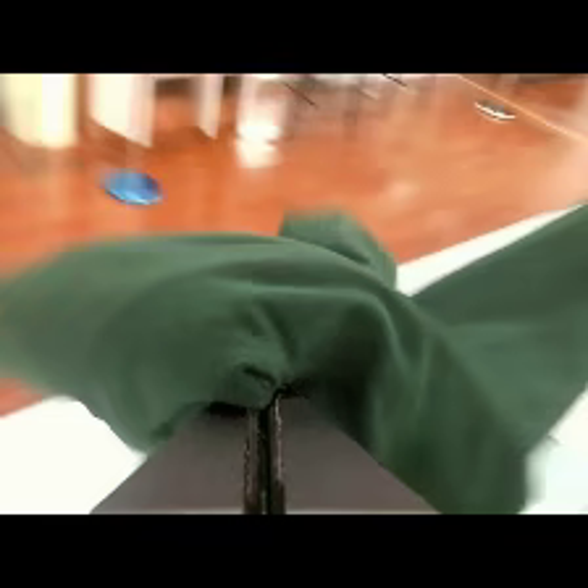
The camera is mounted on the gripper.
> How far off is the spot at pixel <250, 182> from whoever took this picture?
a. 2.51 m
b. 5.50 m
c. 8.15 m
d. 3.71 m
a
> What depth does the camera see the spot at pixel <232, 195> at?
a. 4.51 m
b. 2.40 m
b
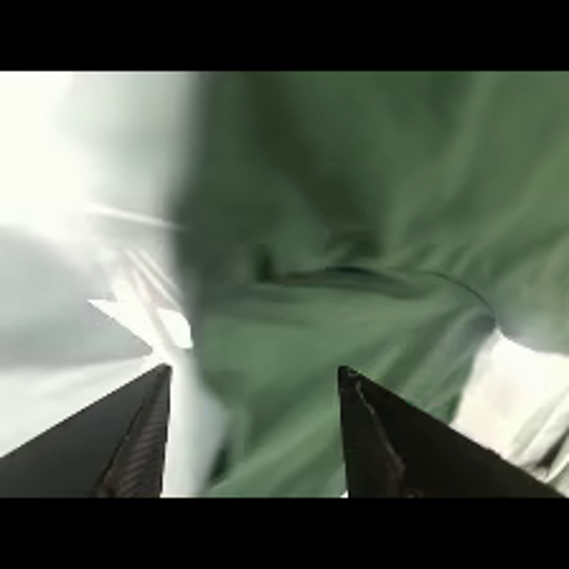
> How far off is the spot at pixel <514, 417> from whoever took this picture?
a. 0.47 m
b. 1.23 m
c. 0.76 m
a
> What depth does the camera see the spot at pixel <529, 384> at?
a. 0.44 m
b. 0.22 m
a
